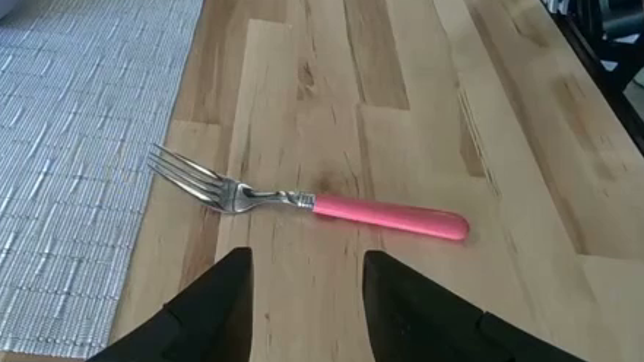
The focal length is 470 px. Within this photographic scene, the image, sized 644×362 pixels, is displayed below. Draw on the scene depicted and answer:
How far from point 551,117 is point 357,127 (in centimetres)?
17.0

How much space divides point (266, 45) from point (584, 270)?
0.284 m

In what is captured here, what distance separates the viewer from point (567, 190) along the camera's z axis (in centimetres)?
34.8

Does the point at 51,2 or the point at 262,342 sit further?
the point at 51,2

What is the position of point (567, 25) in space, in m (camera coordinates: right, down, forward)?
(0.255, -0.163, 0.526)

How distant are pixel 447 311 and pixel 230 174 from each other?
23.4 cm

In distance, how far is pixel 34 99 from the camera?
1.006 feet

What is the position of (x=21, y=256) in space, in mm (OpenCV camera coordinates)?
(-157, 39, 230)

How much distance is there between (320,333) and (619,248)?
209 mm

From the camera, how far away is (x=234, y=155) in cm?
30.8

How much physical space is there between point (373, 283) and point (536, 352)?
1.52 inches

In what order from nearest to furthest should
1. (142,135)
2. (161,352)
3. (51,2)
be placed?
(161,352), (142,135), (51,2)

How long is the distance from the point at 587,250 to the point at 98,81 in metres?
0.350

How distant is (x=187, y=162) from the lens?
0.295 meters

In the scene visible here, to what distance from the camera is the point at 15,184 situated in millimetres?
258

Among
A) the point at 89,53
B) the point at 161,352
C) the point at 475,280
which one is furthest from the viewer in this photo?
the point at 89,53

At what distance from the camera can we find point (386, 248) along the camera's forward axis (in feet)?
0.925

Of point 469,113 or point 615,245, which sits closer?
point 615,245

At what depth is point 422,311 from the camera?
77 millimetres

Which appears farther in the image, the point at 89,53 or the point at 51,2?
the point at 51,2

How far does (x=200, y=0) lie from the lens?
0.430m

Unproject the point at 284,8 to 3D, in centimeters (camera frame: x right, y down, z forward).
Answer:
(-3.7, -16.3, 44.9)

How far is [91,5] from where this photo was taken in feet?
1.294
